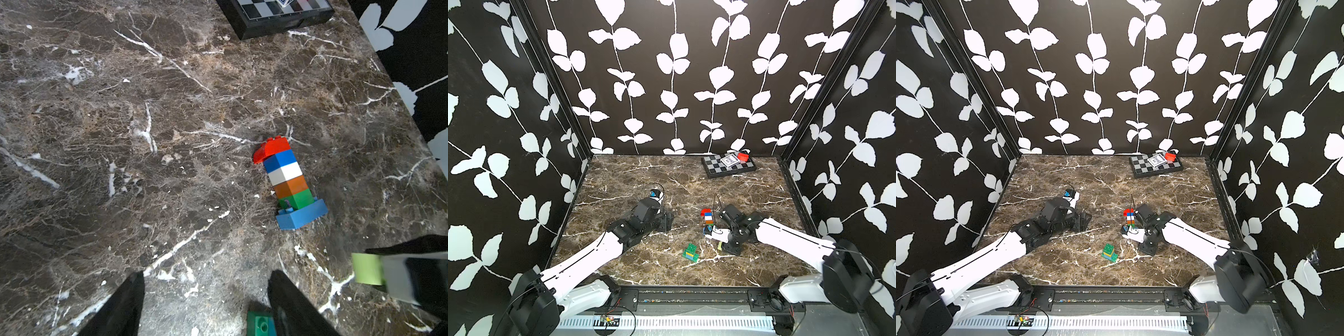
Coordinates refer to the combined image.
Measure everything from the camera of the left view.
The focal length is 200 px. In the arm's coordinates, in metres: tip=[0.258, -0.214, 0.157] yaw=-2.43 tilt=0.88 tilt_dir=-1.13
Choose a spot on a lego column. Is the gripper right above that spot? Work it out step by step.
Lego column: pixel (290, 180)
Going straight down, the gripper lands at: (165, 262)
Gap right in the image ≈ 0.160 m
Gap up in the image ≈ 0.096 m
Image right, in the arm's axes = (cos(yaw), sin(yaw)) = (cos(-2.43), sin(-2.43)) = (-0.757, -0.653)
Image up, in the arm's axes = (-sin(yaw), cos(yaw)) = (0.653, -0.757)
Move = gap right × image right + gap up × image up = 0.160 × (-0.757, -0.653) + 0.096 × (0.653, -0.757) = (-0.058, -0.177) m
Target = tip + move = (0.258, -0.214) + (-0.058, -0.177) = (0.200, -0.391) m
Length of the move = √((-0.058)² + (-0.177)²) = 0.186 m
Lined up (within 0.02 m)? 0.186 ≥ 0.02, so no
